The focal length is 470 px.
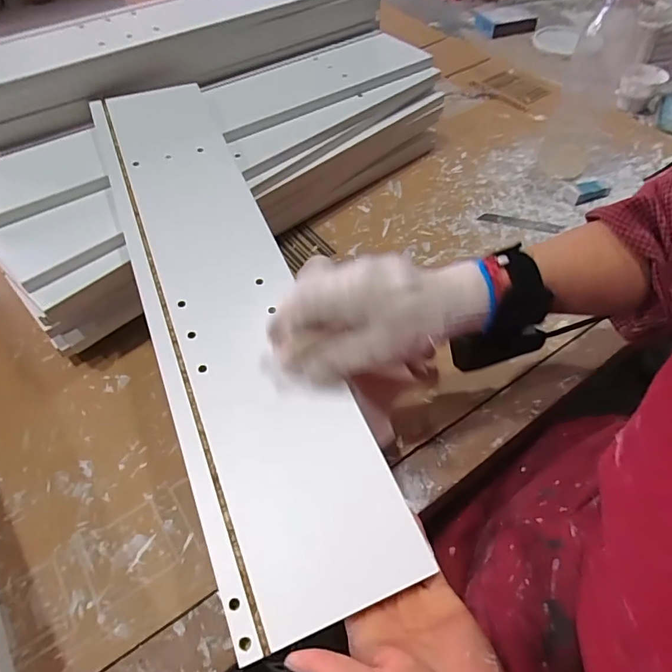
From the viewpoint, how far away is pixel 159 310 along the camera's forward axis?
0.37 meters

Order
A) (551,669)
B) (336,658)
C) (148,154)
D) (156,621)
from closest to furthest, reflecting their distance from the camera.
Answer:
1. (336,658)
2. (551,669)
3. (156,621)
4. (148,154)

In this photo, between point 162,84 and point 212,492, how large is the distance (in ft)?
1.57

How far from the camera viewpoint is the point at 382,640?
0.26 meters

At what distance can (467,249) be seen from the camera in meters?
0.56

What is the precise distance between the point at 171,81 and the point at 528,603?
628 mm

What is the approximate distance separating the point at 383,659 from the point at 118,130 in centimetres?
51.4

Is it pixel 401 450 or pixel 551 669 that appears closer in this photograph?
pixel 551 669

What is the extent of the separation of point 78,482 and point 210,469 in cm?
16.3

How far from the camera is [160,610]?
0.33 metres

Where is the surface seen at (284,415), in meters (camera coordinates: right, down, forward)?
(-0.036, 0.055, 0.320)

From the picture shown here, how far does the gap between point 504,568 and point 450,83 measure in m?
0.77

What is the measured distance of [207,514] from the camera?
0.933 ft

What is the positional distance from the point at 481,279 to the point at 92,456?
13.73 inches

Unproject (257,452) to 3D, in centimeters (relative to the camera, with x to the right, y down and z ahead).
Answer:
(-5.2, 7.8, 30.8)

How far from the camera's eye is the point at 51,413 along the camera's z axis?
0.43 metres

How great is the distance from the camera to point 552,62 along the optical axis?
0.86 meters

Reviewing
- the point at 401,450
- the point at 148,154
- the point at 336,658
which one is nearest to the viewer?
the point at 336,658

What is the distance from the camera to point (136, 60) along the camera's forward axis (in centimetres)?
52.3

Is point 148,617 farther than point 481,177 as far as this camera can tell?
No

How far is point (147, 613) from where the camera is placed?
325 mm

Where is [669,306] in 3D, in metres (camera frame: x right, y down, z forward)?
(0.219, -0.019, 0.311)

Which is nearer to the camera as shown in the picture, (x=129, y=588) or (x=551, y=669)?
(x=551, y=669)
